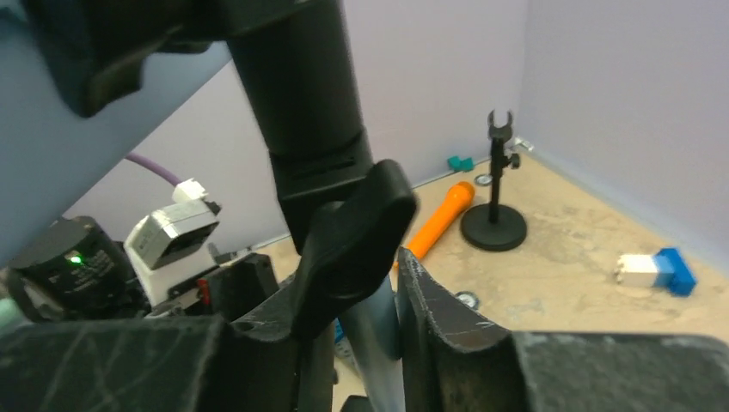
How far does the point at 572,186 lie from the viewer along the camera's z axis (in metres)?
0.716

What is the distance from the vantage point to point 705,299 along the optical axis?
49.3 cm

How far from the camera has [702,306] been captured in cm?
48.7

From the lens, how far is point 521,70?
2.637ft

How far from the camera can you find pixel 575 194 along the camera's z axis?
27.47 inches

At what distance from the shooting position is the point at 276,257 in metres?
0.706

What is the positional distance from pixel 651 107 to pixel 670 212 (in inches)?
6.69

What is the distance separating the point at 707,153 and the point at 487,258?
0.335 metres

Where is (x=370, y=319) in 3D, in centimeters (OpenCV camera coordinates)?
(0.0, 3.2, 10.9)

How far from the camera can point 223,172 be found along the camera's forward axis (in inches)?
26.55

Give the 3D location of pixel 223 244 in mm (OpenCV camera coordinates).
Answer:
(-302, 67, 757)

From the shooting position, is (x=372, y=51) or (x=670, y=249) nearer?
(x=670, y=249)

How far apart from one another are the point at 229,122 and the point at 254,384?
64.9cm

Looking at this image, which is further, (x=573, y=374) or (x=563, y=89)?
(x=563, y=89)

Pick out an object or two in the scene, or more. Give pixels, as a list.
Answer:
- black knob (352, 232)

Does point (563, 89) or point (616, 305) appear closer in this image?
point (616, 305)

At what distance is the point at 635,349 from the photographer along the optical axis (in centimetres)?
3.5

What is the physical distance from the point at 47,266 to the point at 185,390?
29.4 centimetres
